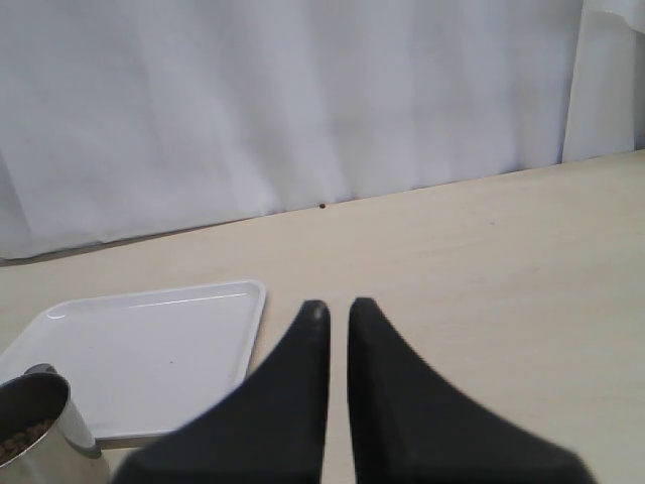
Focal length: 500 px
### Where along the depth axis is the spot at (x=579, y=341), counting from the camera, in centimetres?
39.6 centimetres

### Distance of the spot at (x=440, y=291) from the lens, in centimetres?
48.1 centimetres

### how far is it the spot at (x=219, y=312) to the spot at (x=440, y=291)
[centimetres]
22.4 centimetres

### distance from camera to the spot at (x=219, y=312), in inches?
20.1 inches

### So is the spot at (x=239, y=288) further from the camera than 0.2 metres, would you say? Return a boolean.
true

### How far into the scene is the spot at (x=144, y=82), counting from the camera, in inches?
23.5 inches

